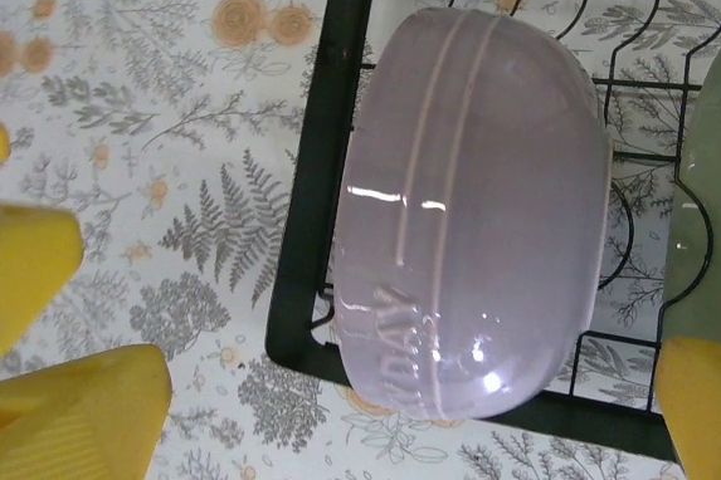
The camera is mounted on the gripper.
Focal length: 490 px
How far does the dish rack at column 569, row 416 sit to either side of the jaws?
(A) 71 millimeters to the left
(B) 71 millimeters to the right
B
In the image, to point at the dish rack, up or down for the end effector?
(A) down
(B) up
A
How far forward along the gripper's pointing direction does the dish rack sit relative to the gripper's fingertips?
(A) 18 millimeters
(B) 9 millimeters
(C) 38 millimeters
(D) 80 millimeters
D
